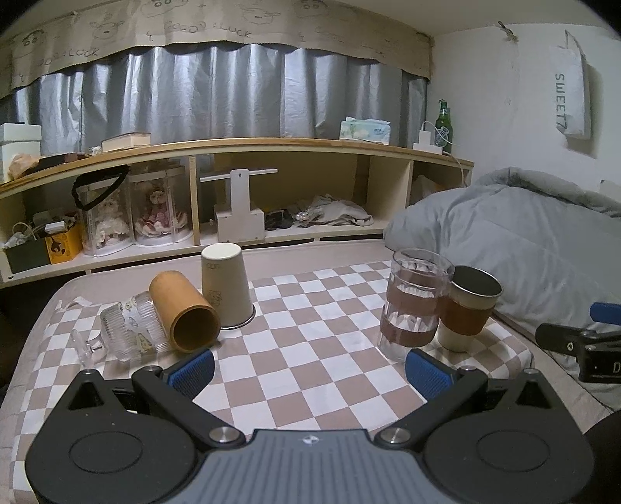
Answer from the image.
- Tell me the distance from the viewpoint to the brown sleeve at column 466, row 310.
- around 0.328 metres
- Work out how far the grey duvet at column 524, row 240 is from the camera's viewpoint.
- around 0.536 metres
- Which object, the cream paper cup at column 227, row 289 or the checkered cloth at column 311, row 310, has more distance to the camera?
- the checkered cloth
- Point column 178, row 166 or point column 332, row 351: which one is nearer the camera?
- point column 332, row 351
- hey which is further back, point column 266, row 185 or point column 529, row 359
- point column 266, row 185
- Is point column 396, row 114 at less than 2 metres from the camera?
- yes
